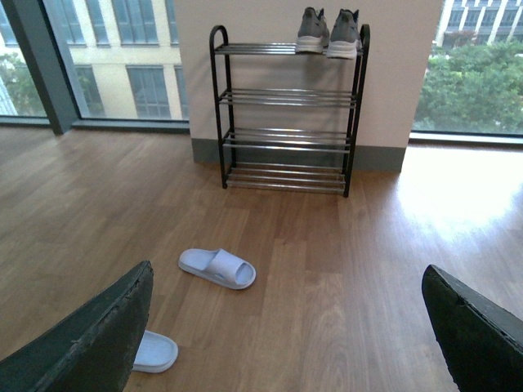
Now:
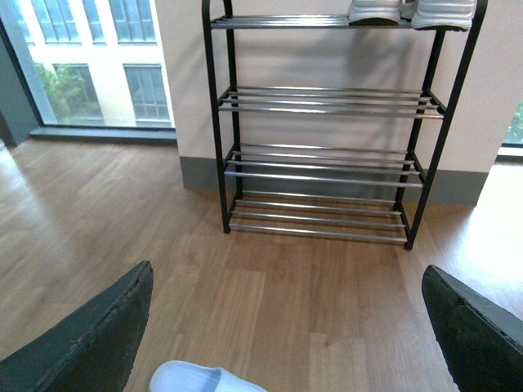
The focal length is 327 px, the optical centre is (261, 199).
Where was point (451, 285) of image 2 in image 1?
on the gripper
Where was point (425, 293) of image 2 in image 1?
on the gripper
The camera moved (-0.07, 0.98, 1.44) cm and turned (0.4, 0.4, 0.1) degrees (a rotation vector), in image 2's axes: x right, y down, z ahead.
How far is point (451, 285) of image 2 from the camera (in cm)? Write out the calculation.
Same point in image 1: it moves with the camera, so can't triangulate
Estimated depth ≈ 8.6 cm
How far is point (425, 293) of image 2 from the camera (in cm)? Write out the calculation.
Same point in image 1: it moves with the camera, so can't triangulate
Estimated depth ≈ 9.8 cm
